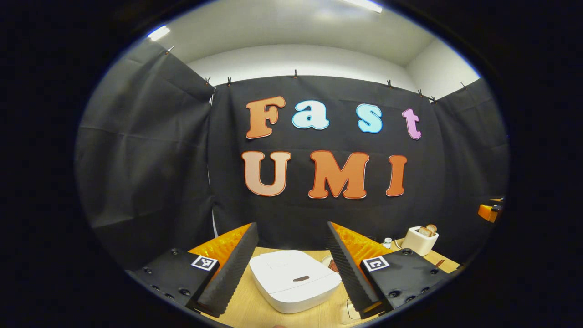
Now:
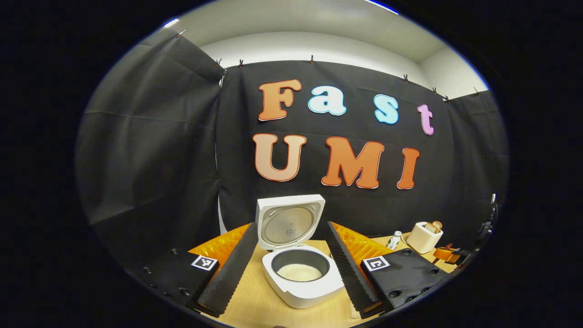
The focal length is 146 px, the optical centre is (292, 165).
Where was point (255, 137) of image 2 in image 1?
[244, 155]
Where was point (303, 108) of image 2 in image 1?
[288, 124]
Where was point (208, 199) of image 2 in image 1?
[203, 214]
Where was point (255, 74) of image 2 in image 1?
[242, 91]
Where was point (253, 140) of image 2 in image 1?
[242, 158]
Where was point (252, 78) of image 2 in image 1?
[240, 96]
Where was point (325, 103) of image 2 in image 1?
[308, 118]
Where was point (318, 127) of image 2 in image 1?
[302, 142]
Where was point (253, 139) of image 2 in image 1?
[242, 156]
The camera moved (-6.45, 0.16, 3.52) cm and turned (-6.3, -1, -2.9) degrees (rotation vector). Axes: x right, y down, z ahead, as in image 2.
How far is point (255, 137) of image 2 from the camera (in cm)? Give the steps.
Same point in image 1: (244, 155)
Lens distortion: small
Corrected for the turn = (244, 155) rotated by (6.3, 1, 2.9) degrees = (247, 136)
Disparity in x = 247 - 255 = -8 px, too small to triangulate
Depth by eye ≈ 86.2 cm
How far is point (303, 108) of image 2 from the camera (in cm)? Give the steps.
Same point in image 1: (288, 124)
Lens distortion: too large to triangulate
Depth by eye ≈ 80.7 cm
